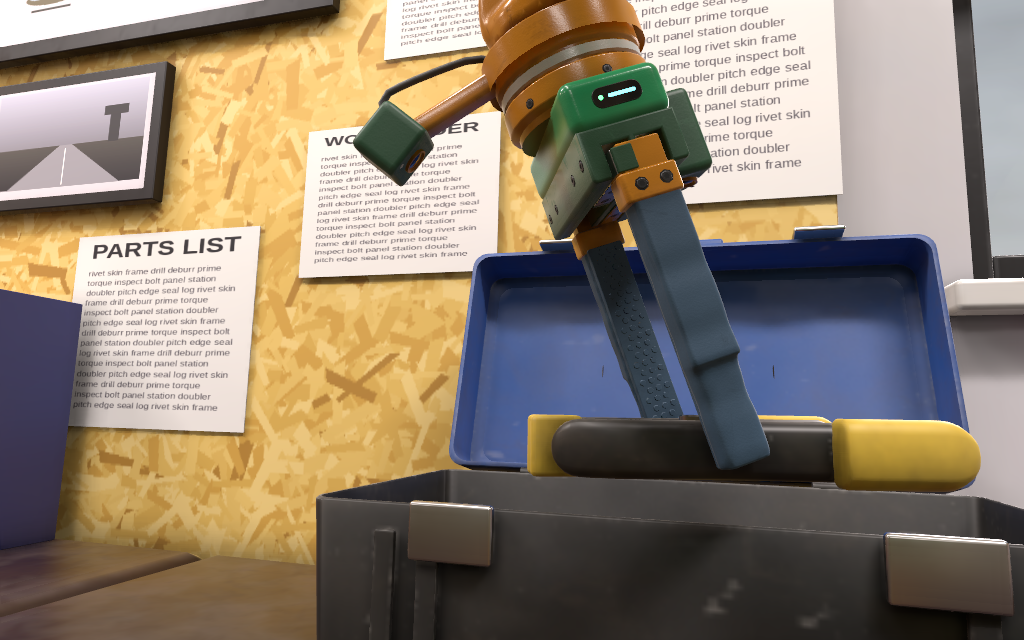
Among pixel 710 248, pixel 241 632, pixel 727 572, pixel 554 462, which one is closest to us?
pixel 554 462

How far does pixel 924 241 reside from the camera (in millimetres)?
533

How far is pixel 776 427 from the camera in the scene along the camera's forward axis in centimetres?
23.7

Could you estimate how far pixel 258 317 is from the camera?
0.81 meters

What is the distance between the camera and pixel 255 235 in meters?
0.83

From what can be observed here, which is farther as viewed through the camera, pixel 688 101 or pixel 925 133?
pixel 925 133

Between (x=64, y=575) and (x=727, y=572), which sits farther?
(x=64, y=575)

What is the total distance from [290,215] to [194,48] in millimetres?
307

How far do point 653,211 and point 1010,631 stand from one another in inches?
9.13

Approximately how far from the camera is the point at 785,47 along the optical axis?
0.68 meters

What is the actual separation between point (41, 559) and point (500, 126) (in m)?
0.70

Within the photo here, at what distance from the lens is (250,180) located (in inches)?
33.35

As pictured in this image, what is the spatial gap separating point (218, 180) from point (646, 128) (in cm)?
77.3

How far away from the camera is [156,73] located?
2.932 ft

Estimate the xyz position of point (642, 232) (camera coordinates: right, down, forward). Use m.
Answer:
(0.046, -0.031, 0.228)

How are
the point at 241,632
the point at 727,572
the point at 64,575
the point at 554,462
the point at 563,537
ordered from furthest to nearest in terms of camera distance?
1. the point at 64,575
2. the point at 241,632
3. the point at 563,537
4. the point at 727,572
5. the point at 554,462

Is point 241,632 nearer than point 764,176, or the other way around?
point 241,632

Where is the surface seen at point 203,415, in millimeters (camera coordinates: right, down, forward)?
(-386, 119, 812)

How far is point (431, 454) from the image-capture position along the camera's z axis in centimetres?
72.4

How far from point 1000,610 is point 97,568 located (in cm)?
77.1

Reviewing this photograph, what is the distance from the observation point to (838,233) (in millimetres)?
549

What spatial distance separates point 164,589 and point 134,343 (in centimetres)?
37.5

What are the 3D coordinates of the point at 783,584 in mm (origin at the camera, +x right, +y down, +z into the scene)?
(123, 119, 293)
